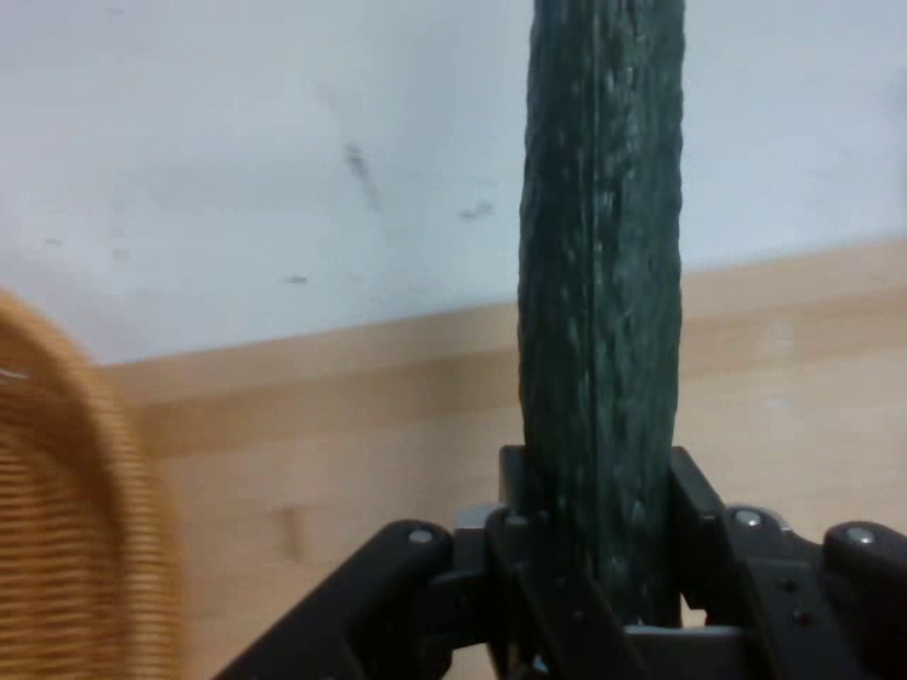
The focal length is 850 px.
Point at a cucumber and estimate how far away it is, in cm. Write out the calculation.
Pixel: (600, 208)
Opposite edges: (519, 310), (680, 312)
Apparent size = sqrt((680 - 519)^2 + (312 - 310)^2) = 161 px
Actual size ≈ 3.0 cm
Distance from the camera = focal length * actual size / apparent size = 850 * 3.0 / 161 = 15.8 cm
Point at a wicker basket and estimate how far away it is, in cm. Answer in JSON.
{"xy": [89, 591], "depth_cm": 31.4}
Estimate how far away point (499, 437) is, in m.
0.323
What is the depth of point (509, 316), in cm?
33.7
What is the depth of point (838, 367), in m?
0.316
